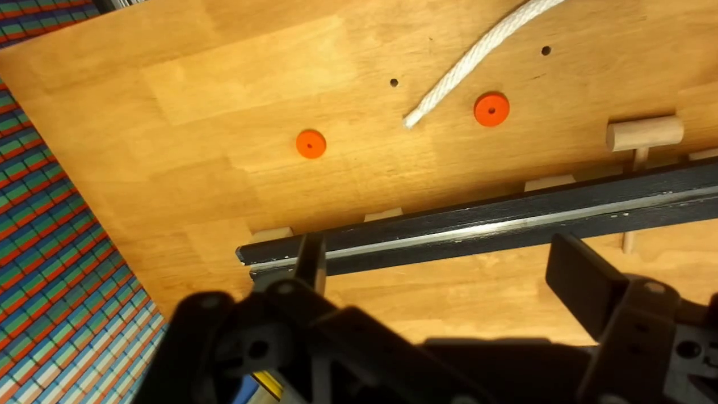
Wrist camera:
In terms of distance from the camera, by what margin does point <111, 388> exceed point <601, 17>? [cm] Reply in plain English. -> The depth gap between point <601, 17> and the farther point <111, 388> is 53 cm.
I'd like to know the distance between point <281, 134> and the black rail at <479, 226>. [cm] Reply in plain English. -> Taking depth into account, point <281, 134> and the black rail at <479, 226> are 27 cm apart.
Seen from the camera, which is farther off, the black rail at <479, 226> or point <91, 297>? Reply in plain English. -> Out of the black rail at <479, 226> and point <91, 297>, the one further from the camera is point <91, 297>.
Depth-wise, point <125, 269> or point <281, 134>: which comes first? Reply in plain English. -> Comparing how far point <125, 269> and point <281, 134> are from the camera, the nearer is point <281, 134>.
